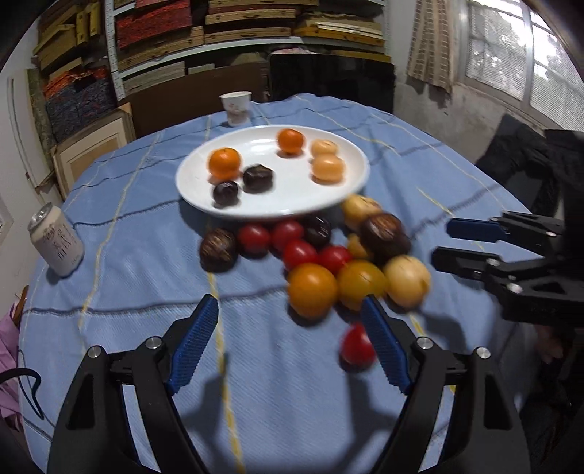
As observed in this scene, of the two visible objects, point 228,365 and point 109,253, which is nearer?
point 228,365

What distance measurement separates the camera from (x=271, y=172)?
0.268 metres

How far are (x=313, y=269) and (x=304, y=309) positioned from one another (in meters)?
0.029

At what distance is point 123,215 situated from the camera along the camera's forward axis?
26.9cm

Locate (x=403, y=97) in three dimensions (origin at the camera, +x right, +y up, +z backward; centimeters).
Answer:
(92.2, 114.9, -136.1)

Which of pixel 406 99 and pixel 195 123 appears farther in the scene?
pixel 406 99

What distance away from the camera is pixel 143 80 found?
865 mm

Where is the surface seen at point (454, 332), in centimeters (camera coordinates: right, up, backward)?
(14.1, -7.9, -14.1)

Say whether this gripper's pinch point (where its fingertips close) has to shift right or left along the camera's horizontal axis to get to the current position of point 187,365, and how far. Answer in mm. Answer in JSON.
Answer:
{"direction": "left", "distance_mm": 39}

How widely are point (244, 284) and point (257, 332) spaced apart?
4.6cm

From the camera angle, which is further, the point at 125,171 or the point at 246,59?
the point at 246,59

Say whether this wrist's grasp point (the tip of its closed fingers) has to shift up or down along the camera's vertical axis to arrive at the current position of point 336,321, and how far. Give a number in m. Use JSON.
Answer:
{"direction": "down", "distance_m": 0.028}

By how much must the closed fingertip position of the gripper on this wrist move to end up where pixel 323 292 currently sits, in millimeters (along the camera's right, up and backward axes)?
(24, -2, -21)

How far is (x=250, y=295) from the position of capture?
0.601 ft

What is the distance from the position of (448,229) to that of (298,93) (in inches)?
53.76

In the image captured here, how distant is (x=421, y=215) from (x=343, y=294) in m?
0.154

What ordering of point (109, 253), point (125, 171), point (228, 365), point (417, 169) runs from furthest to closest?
point (125, 171) > point (417, 169) > point (109, 253) > point (228, 365)

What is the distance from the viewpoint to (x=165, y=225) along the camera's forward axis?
0.816 ft

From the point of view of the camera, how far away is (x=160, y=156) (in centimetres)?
40.8

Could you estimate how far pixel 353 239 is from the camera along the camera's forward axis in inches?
7.61

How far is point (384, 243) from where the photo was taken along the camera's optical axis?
168mm

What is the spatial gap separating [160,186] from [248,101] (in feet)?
1.012

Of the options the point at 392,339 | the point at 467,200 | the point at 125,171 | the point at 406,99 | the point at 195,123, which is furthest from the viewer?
the point at 406,99

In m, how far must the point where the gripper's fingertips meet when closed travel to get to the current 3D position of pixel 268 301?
0.053

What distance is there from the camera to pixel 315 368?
13.9 cm

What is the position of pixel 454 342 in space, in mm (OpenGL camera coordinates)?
(138, -85, -135)

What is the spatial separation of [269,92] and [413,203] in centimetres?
130.0
